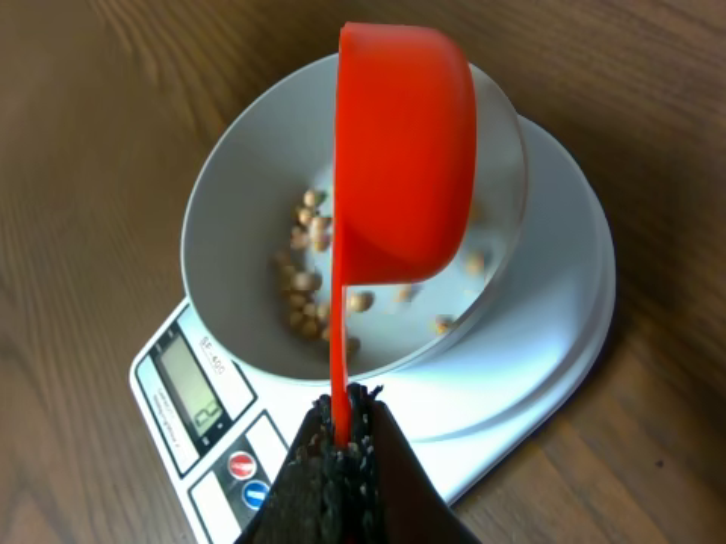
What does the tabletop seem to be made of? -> Wood, or something wood-look
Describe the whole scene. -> A pale bowl holding some small round tan pieces sits on a white digital scale on a brown wood-grain table. A bright red cup-shaped scoop is held over the bowl by a dark gripper at the bottom of the view. The scale has a small screen and a red and a blue button.
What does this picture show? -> A dark gripper holds a red scoop above a pale bowl of small tan round pieces resting on a digital kitchen scale.
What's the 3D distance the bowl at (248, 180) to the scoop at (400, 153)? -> It's about 10.6cm.
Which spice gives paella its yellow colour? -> Saffron
